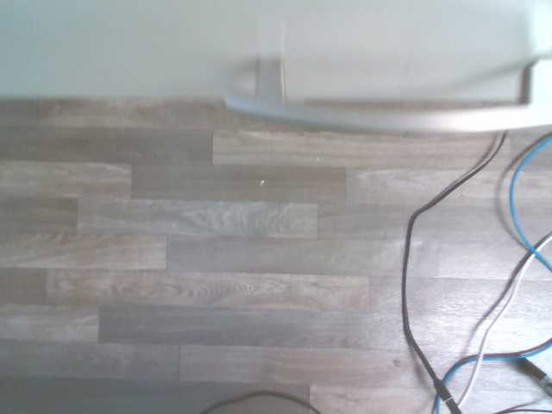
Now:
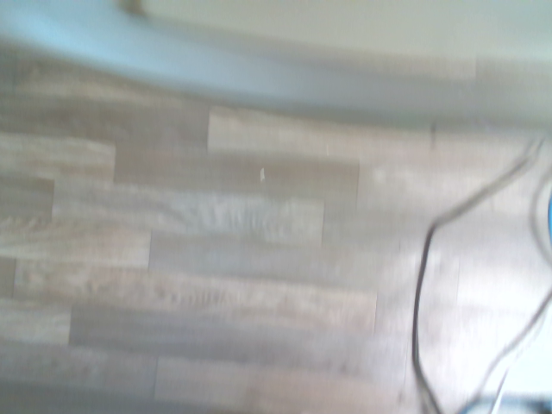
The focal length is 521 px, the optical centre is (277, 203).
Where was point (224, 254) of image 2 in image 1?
[233, 251]
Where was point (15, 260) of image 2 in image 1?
[45, 271]
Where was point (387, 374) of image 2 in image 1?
[383, 346]
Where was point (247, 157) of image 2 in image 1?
[247, 165]
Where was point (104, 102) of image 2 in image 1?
[118, 126]
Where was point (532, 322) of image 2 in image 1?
[505, 290]
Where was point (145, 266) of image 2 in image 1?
[163, 267]
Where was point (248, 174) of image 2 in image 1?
[249, 180]
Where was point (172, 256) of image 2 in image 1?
[187, 257]
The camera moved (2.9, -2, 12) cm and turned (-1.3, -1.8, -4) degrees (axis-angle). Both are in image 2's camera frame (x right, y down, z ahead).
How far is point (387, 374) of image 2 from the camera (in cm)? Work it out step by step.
Same point in image 1: (383, 346)
Lens distortion: small
With the camera's turn undone = (383, 346) rotated by (1.3, 1.8, 4) degrees = (390, 342)
Parallax in y = 342 − 374 = -32 px
Pixels from centre = 342 − 203 = 139 px
Depth = (focal length × move down − pixels from centre × move ahead) ÷ parallax = (521 × (-2) − 139 × 12) ÷ (-32) = (-1042 − 1668) ÷ (-32) = -2710 ÷ (-32) = 84.7 cm
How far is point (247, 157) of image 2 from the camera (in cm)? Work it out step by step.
Same point in image 1: (247, 165)
Lens distortion: small
With the camera's turn undone = (247, 165) rotated by (1.3, 1.8, 4) degrees = (266, 152)
Parallax in x = 266 − 247 = 19 px
Pixels from centre = 266 − 277 = -11 px
Depth = (focal length × move right − pixels from centre × move ahead) ÷ parallax = (521 × 2.9 − (-11) × 12) ÷ 19 = (1510.9 − (-132)) ÷ 19 = 1642.9 ÷ 19 = 86.5 cm
